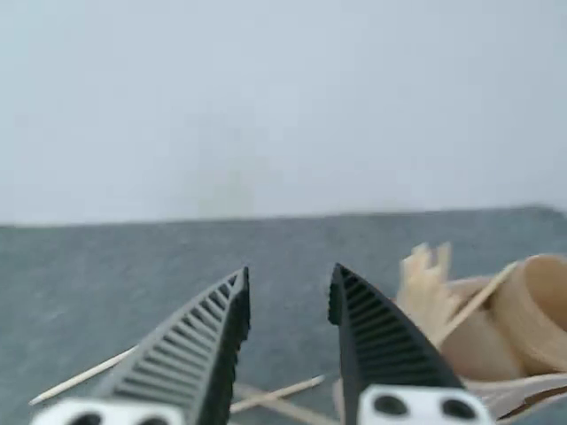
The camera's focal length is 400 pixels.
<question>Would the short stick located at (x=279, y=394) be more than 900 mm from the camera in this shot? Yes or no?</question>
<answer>no</answer>
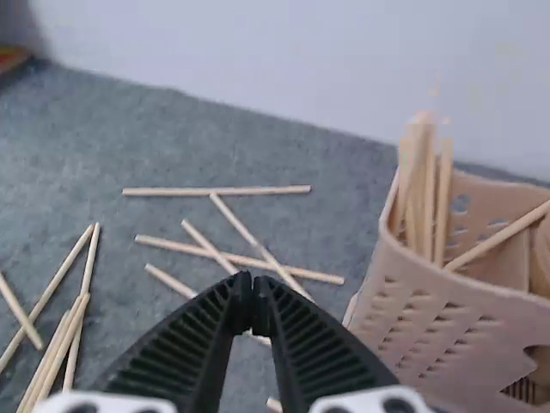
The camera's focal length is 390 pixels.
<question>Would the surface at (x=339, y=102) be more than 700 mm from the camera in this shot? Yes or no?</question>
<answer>no</answer>
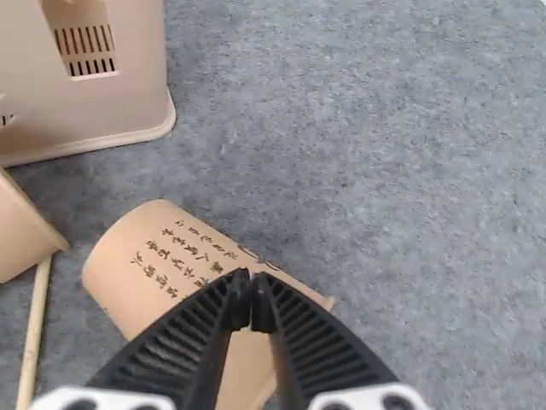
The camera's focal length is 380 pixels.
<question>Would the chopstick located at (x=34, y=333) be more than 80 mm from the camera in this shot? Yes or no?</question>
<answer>yes</answer>
